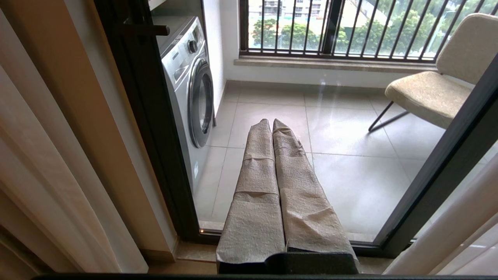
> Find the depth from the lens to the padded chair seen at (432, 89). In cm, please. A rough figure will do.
161 cm
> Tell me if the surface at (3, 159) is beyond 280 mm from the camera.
Yes
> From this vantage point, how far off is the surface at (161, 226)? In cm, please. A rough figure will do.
99 cm
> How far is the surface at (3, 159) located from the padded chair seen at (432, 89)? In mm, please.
2038 mm
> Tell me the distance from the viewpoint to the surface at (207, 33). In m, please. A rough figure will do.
1.47 m
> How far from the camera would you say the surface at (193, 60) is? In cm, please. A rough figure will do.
116 cm
